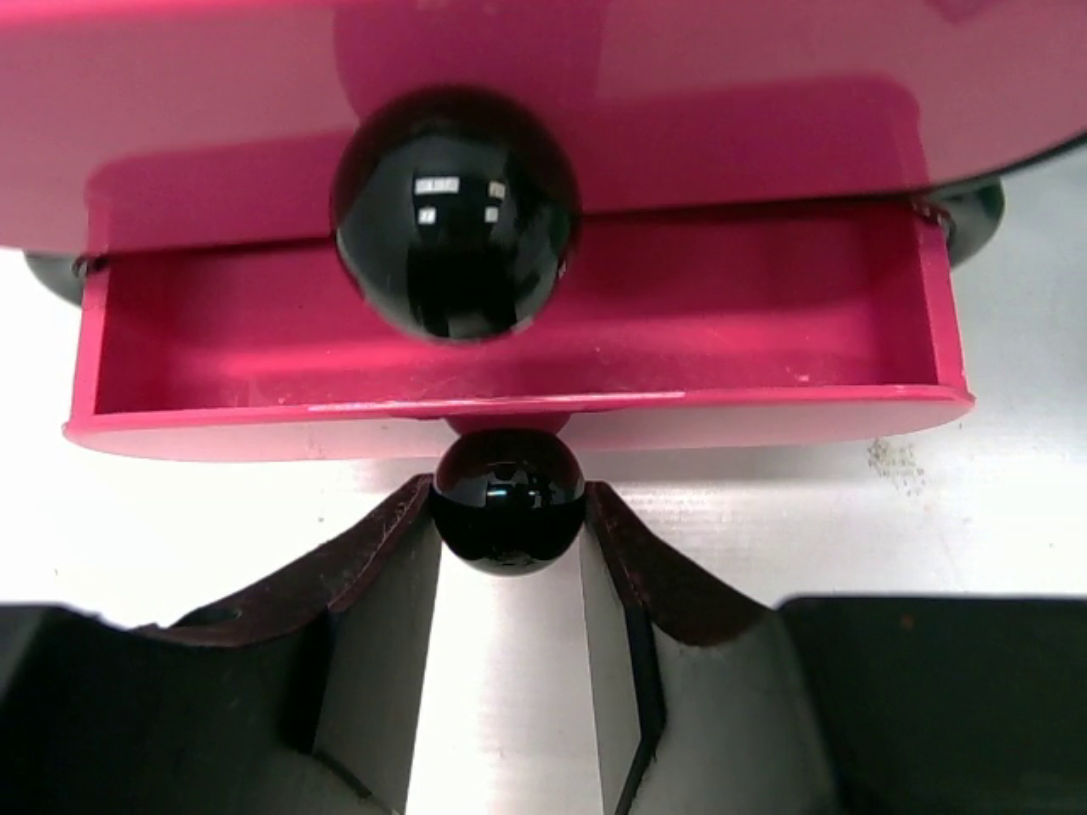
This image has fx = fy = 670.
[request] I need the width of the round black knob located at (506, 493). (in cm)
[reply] approximately 3 centimeters
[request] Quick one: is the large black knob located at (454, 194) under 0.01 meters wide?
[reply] no
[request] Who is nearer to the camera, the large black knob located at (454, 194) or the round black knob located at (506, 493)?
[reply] the large black knob
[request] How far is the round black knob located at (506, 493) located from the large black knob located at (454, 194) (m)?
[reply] approximately 0.07 meters
